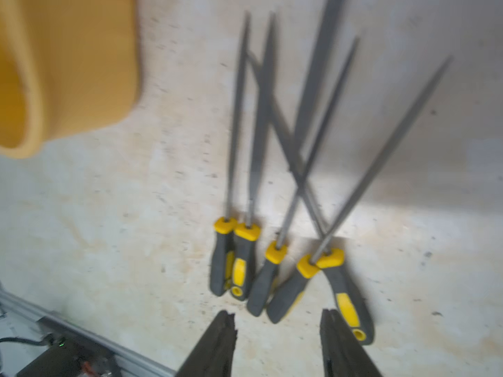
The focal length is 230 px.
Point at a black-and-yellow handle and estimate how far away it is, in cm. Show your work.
Location: (349, 301)
Edge pixels: (328, 254), (371, 343)
Apparent size = √((371 − 328)² + (343 − 254)²) = 99 px
Actual size ≈ 5.8 cm
Depth = focal length × actual size ÷ apparent size = 230 × 5.8 ÷ 99 = 13.5 cm
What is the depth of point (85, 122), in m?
0.13
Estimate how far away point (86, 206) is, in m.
0.25
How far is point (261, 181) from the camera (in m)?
0.15
